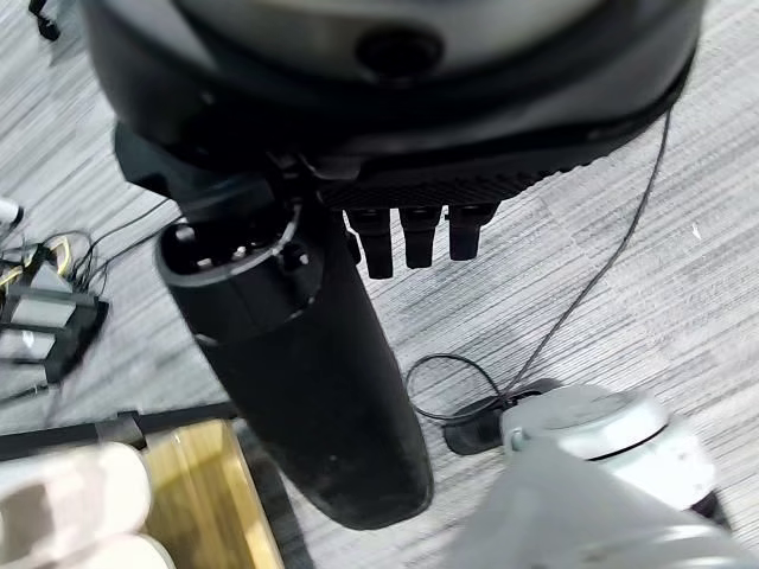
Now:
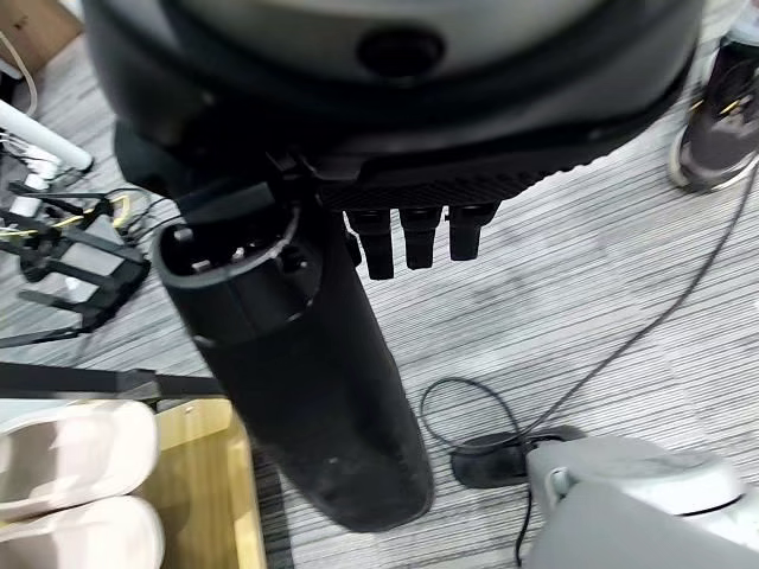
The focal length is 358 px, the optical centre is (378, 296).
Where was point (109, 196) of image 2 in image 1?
[47, 244]
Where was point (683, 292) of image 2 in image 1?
[625, 234]
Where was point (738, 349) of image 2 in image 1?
[683, 276]
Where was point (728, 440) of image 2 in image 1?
[690, 363]
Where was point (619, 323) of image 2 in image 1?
[573, 274]
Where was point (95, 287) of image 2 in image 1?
[53, 340]
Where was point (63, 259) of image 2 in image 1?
[13, 318]
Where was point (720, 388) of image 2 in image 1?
[674, 316]
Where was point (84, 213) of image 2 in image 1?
[24, 267]
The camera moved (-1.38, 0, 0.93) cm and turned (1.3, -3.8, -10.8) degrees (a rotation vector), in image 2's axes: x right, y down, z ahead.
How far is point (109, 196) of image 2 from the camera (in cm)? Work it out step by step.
Match in image 1: (47, 244)
Lens distortion: small
With the camera's turn undone = (47, 244) rotated by (-1.3, 3.8, 10.8) degrees = (103, 200)
Shift in x = 103 - 109 = -6 px, too small to triangulate
Estimated depth ≈ 89.0 cm
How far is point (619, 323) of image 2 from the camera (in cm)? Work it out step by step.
Match in image 1: (573, 274)
Lens distortion: small
With the camera's turn undone = (573, 274) rotated by (-1.3, 3.8, 10.8) degrees = (605, 322)
Shift in x = 605 - 619 = -14 px
Pixels from centre = 605 - 378 = 227 px
Depth = (focal length · move right - pixels from centre · move ahead) / shift = (358 · (-1.38) - 227 · 0.93) / (-14) = (-494.04 - 211.11) / (-14) = -705.15 / (-14) = 50.4 cm
